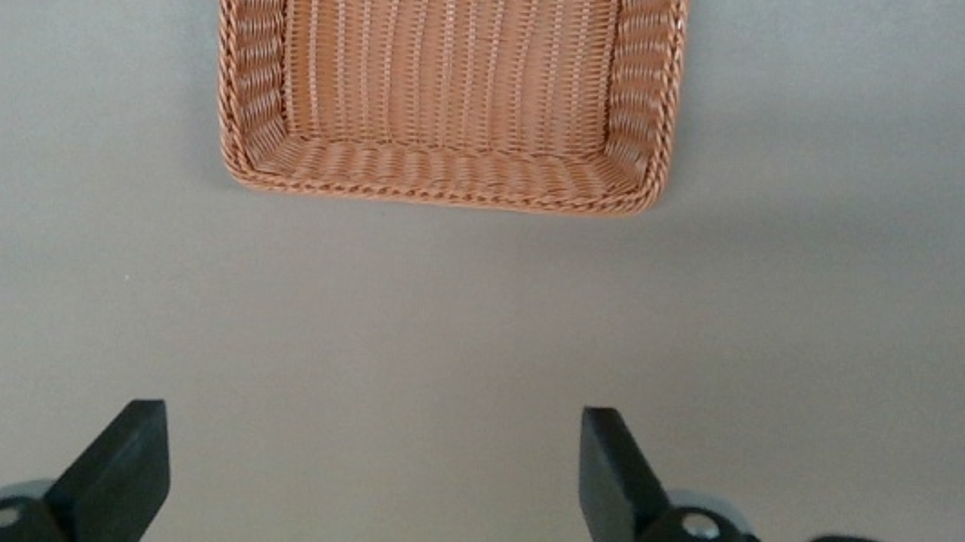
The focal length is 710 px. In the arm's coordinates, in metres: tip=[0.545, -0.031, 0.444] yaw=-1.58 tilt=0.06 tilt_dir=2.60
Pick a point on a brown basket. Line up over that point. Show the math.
Brown basket: pixel (254, 29)
Going straight down, the gripper lands at: (421, 189)
Error right in the image: about -0.127 m
Error up in the image: about 0.127 m
Image right, in the arm's axes = (cos(yaw), sin(yaw)) = (cos(-1.58), sin(-1.58)) = (-0.009, -1.000)
Image up, in the arm's axes = (-sin(yaw), cos(yaw)) = (1.000, -0.009)
Move = error right * image right + error up * image up = -0.127 * (-0.009, -1.000) + 0.127 * (1.000, -0.009) = (0.128, 0.126) m
Goal = tip + move = (0.545, -0.031) + (0.128, 0.126) = (0.673, 0.095) m
Length of the move = sqrt(0.128^2 + 0.126^2) = 0.180 m
Lined up before the move (within 0.02 m)? 0.180 >= 0.02, so no
